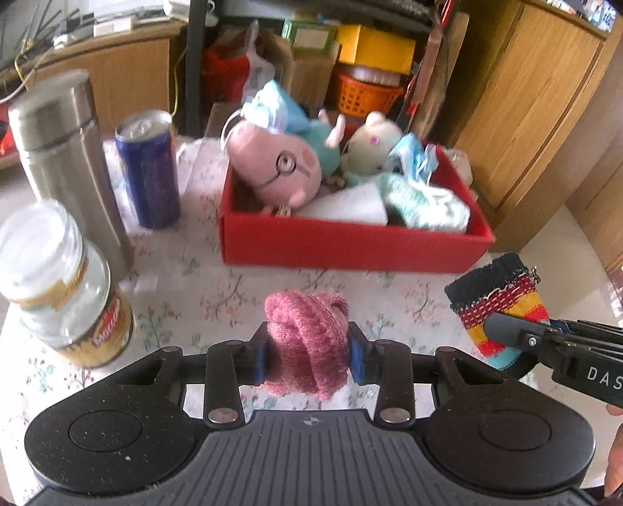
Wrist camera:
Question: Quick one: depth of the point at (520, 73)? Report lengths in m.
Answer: approx. 0.499 meters

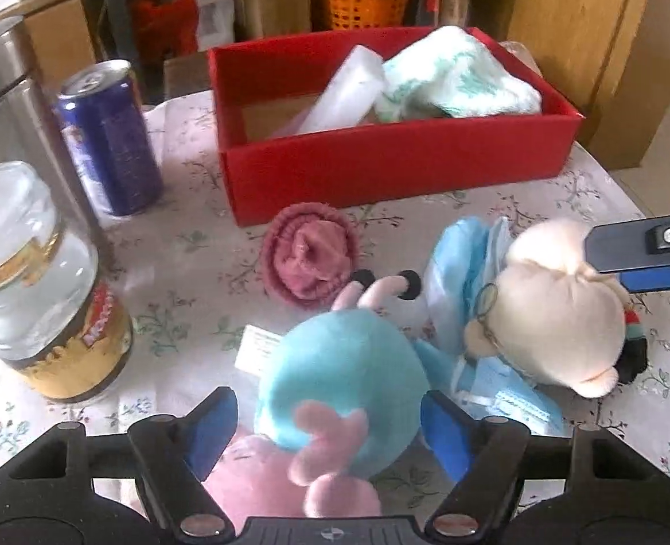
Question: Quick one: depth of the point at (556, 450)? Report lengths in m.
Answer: approx. 0.082 meters

